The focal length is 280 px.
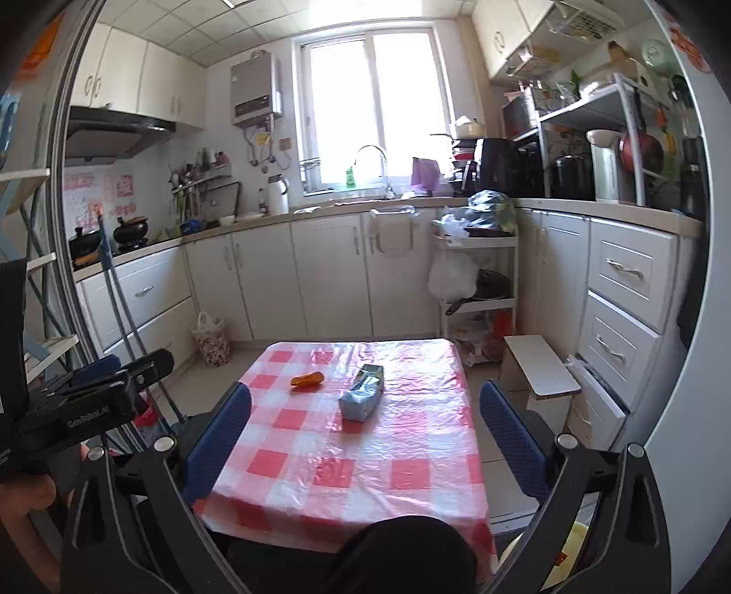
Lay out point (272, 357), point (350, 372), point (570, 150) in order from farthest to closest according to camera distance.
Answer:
point (570, 150)
point (272, 357)
point (350, 372)

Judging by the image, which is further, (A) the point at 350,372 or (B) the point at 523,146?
(B) the point at 523,146

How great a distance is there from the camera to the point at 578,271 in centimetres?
69.6

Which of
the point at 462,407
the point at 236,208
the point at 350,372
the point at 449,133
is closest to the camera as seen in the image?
the point at 462,407

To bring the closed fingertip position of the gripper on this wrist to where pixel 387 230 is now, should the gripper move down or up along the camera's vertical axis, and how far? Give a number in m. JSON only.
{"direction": "up", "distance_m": 0.369}

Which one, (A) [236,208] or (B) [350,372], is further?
(A) [236,208]

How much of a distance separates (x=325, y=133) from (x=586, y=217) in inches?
69.61

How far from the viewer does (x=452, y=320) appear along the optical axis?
4.378 feet

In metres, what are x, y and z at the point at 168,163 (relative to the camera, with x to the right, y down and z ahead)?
(-1.567, -1.128, 1.608)

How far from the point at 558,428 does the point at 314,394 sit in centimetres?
79.3

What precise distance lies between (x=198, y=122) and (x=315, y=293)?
67.82 inches

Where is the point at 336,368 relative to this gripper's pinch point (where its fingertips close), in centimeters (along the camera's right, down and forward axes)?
(-6.9, 10.7, 50.3)

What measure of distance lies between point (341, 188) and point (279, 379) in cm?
159.7

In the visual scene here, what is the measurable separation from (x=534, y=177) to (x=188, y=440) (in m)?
1.53

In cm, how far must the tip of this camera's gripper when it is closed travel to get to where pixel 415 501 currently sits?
27.5

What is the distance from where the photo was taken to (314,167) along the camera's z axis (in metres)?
1.82

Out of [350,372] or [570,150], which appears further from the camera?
[570,150]

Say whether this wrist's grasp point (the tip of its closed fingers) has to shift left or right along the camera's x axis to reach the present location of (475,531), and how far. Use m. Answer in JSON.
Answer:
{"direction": "right", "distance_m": 0.132}

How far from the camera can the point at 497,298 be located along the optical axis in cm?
114.6

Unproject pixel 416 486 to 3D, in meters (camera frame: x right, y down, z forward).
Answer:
(0.068, 0.241, 0.315)

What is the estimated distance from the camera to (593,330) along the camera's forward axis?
0.63m

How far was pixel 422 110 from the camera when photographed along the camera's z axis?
1.60 meters

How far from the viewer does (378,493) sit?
311 mm

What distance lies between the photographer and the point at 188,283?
4.969 feet

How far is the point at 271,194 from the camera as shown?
1.69 m

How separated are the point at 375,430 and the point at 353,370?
0.20 metres

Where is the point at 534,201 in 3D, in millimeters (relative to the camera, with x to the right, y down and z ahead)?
(677, -419, 922)
